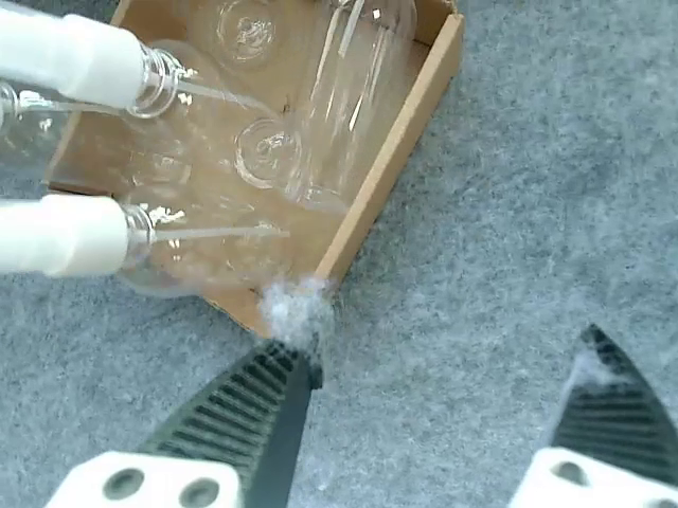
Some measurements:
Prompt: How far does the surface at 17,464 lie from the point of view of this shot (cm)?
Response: 29.1 centimeters

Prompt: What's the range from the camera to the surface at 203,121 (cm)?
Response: 25.7 centimeters

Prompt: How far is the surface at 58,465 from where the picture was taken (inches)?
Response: 11.1 inches

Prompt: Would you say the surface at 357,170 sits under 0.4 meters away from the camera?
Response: Yes

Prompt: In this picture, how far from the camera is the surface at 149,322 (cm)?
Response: 26.7 centimeters

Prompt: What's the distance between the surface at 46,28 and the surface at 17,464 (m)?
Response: 0.278 meters

